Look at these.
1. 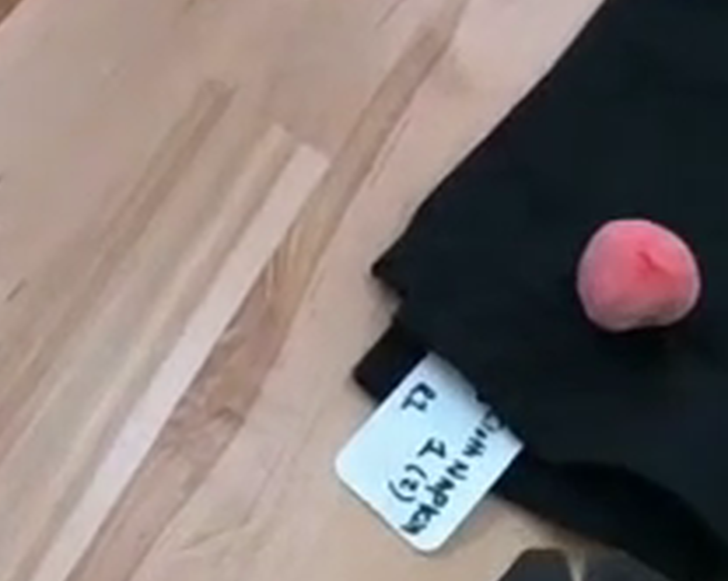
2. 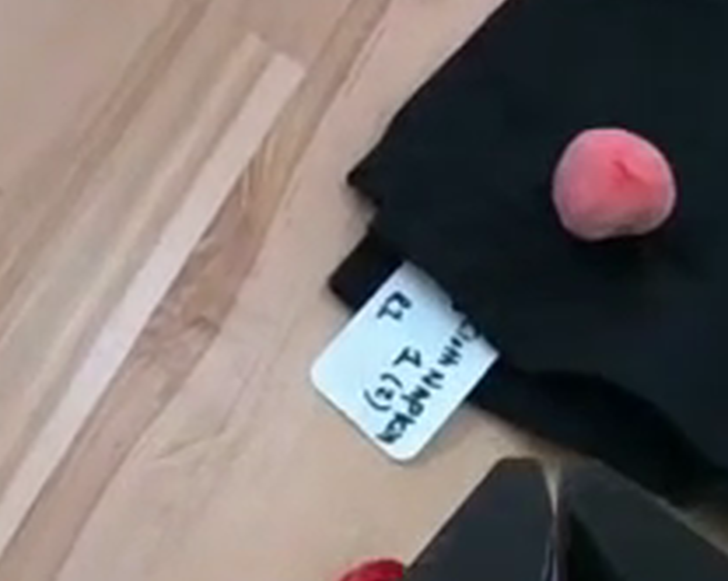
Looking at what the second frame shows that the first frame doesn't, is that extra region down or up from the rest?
down
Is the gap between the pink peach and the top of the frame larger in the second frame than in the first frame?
no
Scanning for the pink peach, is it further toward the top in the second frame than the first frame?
yes
